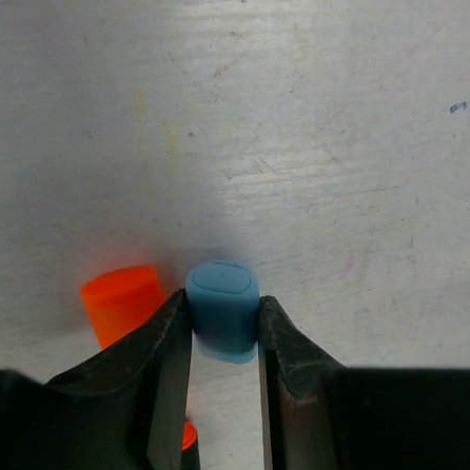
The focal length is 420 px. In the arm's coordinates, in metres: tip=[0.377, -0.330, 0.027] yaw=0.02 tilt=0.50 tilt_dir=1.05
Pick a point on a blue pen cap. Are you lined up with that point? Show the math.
Blue pen cap: pixel (222, 289)
Where the gripper would land: (227, 303)
Offset right in the image ≈ -0.005 m
Offset up in the image ≈ 0.014 m
Image right, in the arm's axes = (cos(yaw), sin(yaw)) = (cos(0.02), sin(0.02)) = (1.000, 0.020)
Image up, in the arm's axes = (-sin(yaw), cos(yaw)) = (-0.020, 1.000)
Move = offset right × image right + offset up × image up = -0.005 × (1.000, 0.020) + 0.014 × (-0.020, 1.000) = (-0.005, 0.014) m
Goal = tip + move = (0.377, -0.330) + (-0.005, 0.014) = (0.372, -0.316) m
Distance to move = √((-0.005)² + 0.014²) = 0.015 m
Lined up (within 0.02 m)? 0.015 < 0.02, so yes
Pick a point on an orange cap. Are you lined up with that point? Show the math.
Orange cap: pixel (121, 297)
Where the gripper would land: (227, 303)
Offset right in the image ≈ -0.036 m
Offset up in the image ≈ 0.009 m
Image right, in the arm's axes = (cos(yaw), sin(yaw)) = (cos(0.02), sin(0.02)) = (1.000, 0.020)
Image up, in the arm's axes = (-sin(yaw), cos(yaw)) = (-0.020, 1.000)
Move = offset right × image right + offset up × image up = -0.036 × (1.000, 0.020) + 0.009 × (-0.020, 1.000) = (-0.036, 0.008) m
Goal = tip + move = (0.377, -0.330) + (-0.036, 0.008) = (0.341, -0.322) m
Distance to move = √((-0.036)² + 0.008²) = 0.037 m
Lined up (within 0.02 m)? 0.037 ≥ 0.02, so no
